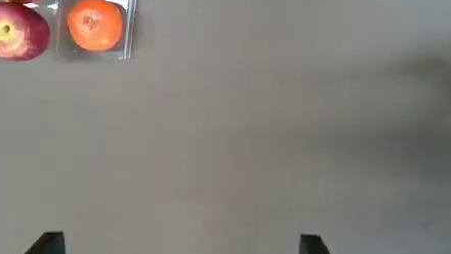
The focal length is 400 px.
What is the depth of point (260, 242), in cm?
68.2
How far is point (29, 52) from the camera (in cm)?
54.0
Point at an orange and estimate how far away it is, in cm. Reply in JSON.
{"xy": [95, 23], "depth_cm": 54.7}
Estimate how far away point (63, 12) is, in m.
0.614
